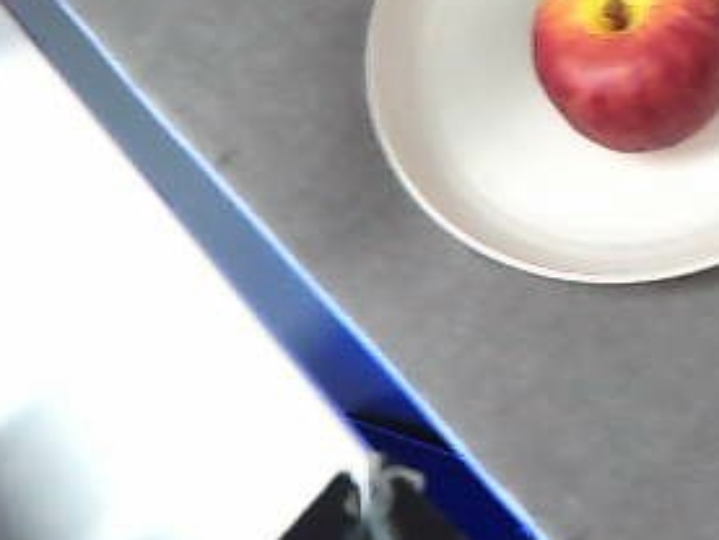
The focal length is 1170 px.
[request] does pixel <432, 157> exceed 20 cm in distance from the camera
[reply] Yes
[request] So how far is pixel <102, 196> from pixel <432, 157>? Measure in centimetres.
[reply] 15.2 cm
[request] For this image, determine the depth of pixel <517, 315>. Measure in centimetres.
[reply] 44.4 cm
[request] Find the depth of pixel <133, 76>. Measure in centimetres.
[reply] 53.0 cm
